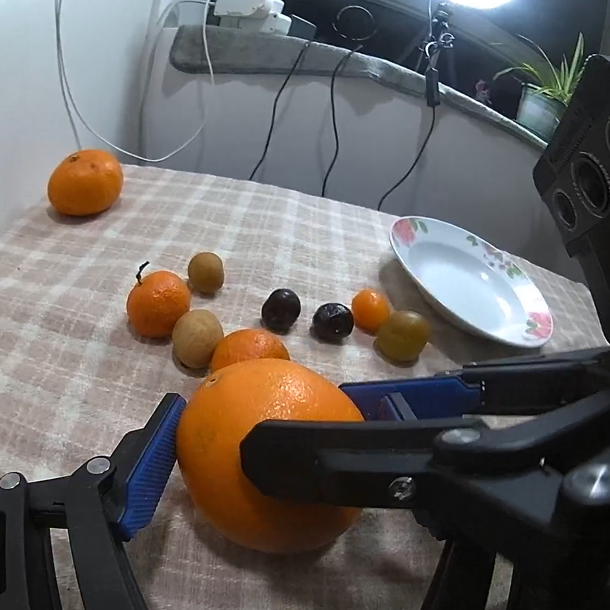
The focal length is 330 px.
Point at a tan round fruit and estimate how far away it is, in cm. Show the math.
Position in the image: (197, 333)
Opposite edges: (181, 363), (210, 312)
Span in pixels = √((210 - 181)² + (363 - 312)²) = 59 px
Actual span ≈ 2.9 cm
Depth = focal length × actual span / span in pixels = 330 × 2.9 / 59 = 16.2 cm
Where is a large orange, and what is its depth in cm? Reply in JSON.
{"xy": [85, 184], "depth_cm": 22.7}
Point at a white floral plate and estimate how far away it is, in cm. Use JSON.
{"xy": [470, 280], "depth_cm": 29.4}
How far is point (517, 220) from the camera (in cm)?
54.5
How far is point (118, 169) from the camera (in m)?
0.255
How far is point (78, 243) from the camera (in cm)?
22.4
